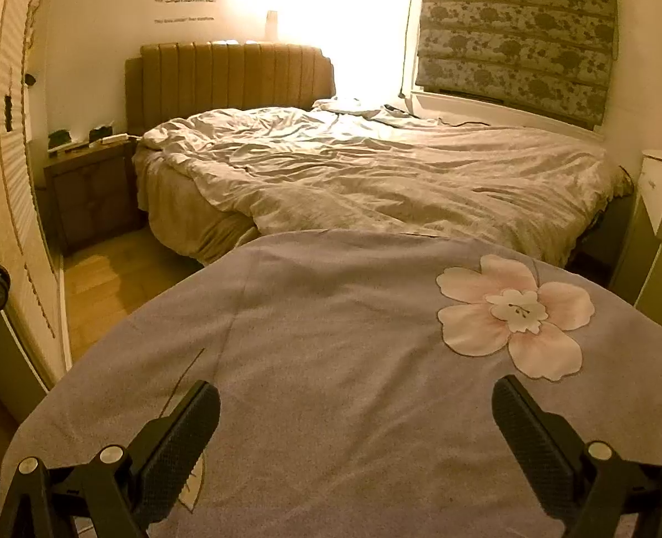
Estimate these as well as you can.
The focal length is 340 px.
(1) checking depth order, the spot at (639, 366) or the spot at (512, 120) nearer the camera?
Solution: spot at (639, 366)
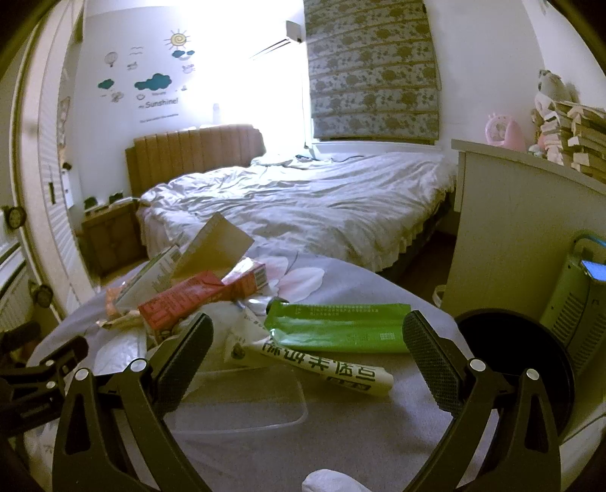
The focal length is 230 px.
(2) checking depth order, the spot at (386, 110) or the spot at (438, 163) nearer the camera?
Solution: spot at (438, 163)
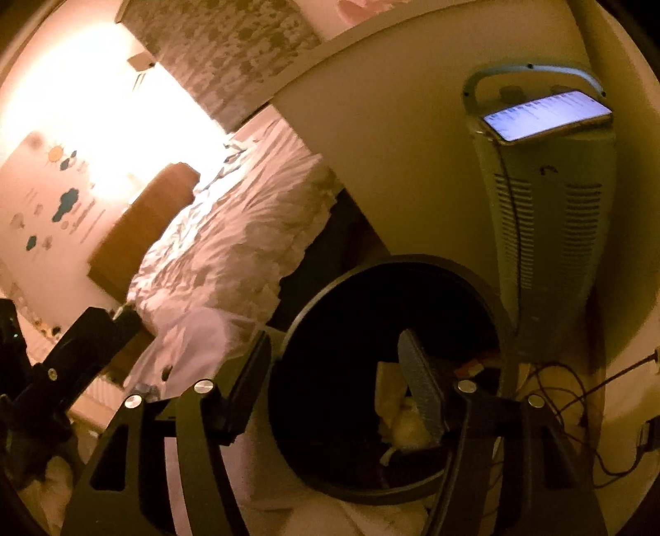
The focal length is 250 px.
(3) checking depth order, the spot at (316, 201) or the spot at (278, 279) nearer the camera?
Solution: spot at (278, 279)
